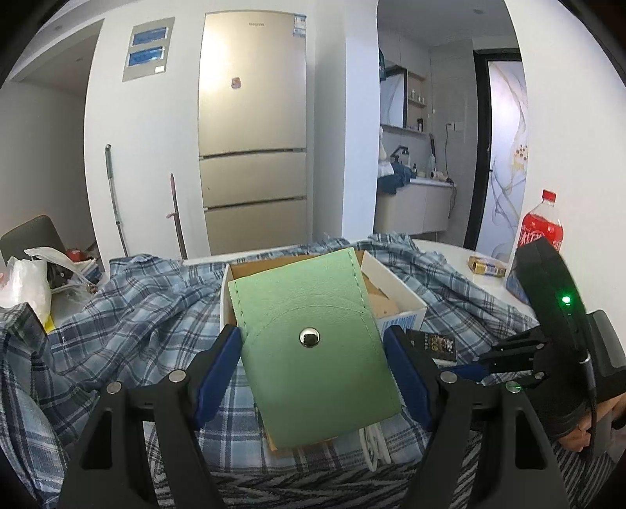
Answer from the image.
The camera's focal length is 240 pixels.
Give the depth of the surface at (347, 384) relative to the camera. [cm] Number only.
10.2
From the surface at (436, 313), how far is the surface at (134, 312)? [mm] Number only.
448
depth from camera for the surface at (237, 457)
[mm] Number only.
142
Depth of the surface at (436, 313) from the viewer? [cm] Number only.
32.4
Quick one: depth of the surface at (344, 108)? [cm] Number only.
116.8
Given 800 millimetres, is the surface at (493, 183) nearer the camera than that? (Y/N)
N
